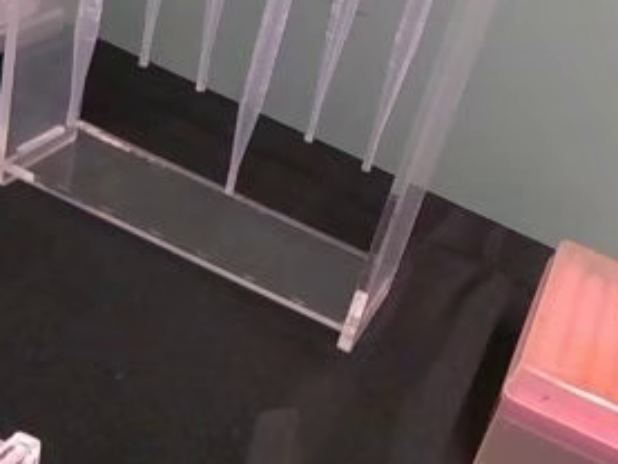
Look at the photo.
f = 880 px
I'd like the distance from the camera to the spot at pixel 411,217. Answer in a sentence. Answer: The estimated depth of the spot at pixel 411,217 from the camera is 31.6 centimeters.
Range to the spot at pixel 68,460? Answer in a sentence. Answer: The range from the camera to the spot at pixel 68,460 is 25.9 centimeters.
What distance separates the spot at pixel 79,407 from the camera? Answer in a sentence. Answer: The distance between the lens and the spot at pixel 79,407 is 27.3 centimeters.
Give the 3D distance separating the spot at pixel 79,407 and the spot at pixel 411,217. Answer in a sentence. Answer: The distance of the spot at pixel 79,407 from the spot at pixel 411,217 is about 12.5 centimeters.
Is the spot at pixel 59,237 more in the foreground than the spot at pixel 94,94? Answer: yes
